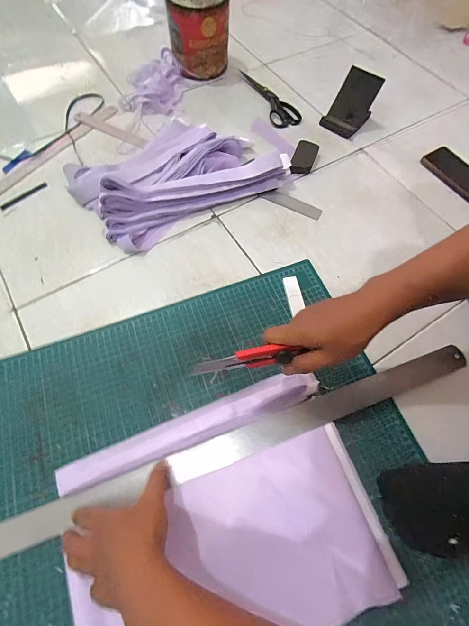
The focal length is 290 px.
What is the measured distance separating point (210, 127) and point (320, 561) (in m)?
0.829

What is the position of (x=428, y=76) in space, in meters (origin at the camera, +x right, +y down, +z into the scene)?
(0.542, -0.661, 0.820)

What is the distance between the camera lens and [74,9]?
97.3cm

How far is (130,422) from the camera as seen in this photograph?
428 mm

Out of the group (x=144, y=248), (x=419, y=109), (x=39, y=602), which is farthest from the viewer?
(x=419, y=109)

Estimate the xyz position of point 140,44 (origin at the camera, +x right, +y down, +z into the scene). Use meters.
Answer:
(-0.281, -0.802, 0.875)

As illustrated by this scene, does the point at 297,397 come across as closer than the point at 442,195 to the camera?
Yes

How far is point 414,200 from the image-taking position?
0.630 m

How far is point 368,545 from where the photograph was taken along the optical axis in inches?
14.09

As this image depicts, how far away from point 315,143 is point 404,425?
0.608 m

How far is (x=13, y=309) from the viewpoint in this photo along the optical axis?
0.493 meters

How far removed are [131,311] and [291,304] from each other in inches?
10.86

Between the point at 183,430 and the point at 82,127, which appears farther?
the point at 82,127

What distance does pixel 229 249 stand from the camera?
1.858ft

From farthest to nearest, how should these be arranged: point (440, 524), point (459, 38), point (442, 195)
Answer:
1. point (459, 38)
2. point (442, 195)
3. point (440, 524)

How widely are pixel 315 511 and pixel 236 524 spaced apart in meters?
0.105

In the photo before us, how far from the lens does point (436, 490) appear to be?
403 mm

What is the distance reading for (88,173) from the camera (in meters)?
0.554

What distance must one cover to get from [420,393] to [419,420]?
0.042m

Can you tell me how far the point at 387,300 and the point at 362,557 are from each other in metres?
0.310

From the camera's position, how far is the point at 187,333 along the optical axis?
0.486 m

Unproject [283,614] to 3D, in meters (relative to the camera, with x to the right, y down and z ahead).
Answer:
(0.056, 0.346, 0.336)

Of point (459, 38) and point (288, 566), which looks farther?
point (459, 38)
